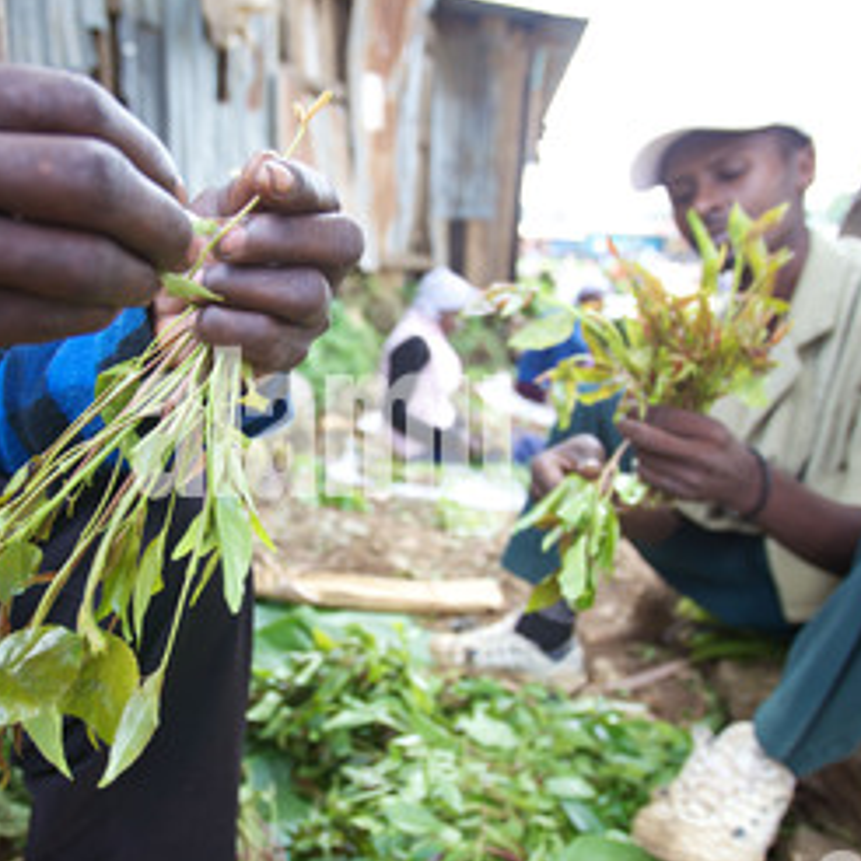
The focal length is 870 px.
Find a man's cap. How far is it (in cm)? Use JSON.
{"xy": [673, 138], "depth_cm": 102.5}
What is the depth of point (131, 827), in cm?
61.2
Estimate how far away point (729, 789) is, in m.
0.760
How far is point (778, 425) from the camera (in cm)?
91.7
